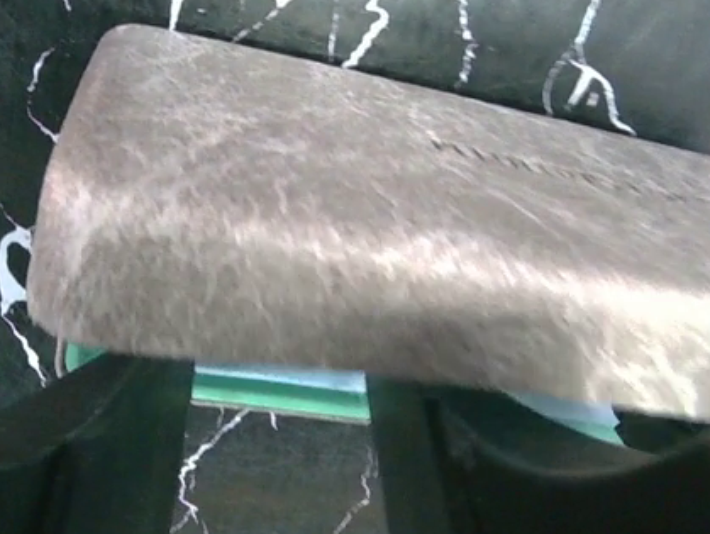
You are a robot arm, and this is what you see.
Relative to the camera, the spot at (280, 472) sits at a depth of 19.6 cm.
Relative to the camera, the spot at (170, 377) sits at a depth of 12.1 cm.
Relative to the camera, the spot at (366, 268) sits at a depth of 6.5 cm.
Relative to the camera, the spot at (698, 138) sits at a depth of 16.8 cm.
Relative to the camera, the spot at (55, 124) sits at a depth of 13.1 cm.
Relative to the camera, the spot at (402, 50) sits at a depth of 14.0 cm.
